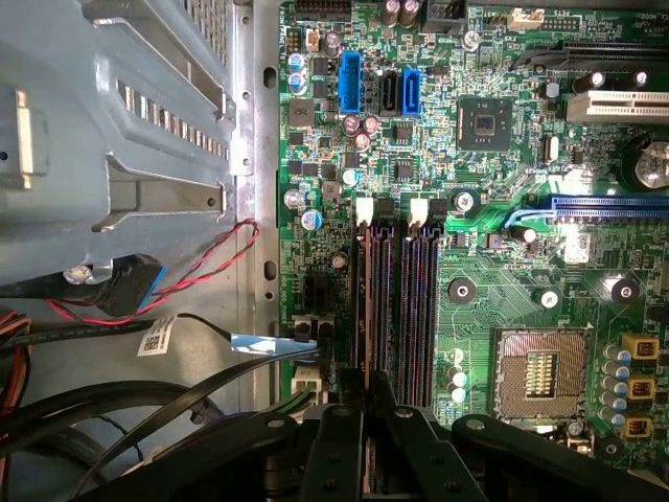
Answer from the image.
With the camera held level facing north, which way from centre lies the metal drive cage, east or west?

west

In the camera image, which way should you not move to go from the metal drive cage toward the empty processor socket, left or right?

left

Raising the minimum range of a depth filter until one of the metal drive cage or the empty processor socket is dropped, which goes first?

the metal drive cage

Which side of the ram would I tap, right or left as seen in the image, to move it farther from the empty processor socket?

right

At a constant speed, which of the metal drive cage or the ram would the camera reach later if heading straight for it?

the ram

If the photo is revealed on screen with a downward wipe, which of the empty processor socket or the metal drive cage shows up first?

the metal drive cage

